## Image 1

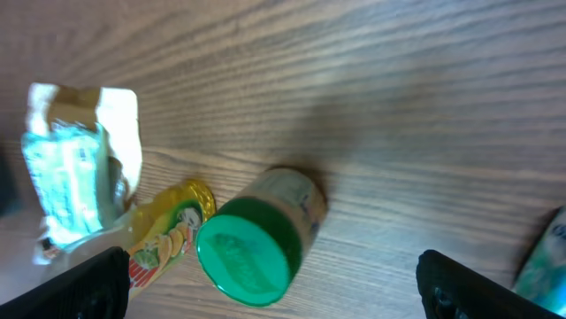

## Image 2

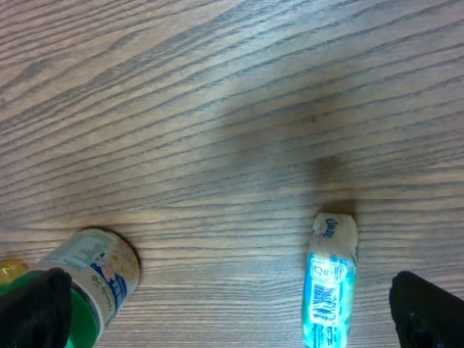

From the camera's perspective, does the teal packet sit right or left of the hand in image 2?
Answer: right
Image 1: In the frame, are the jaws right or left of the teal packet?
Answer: right
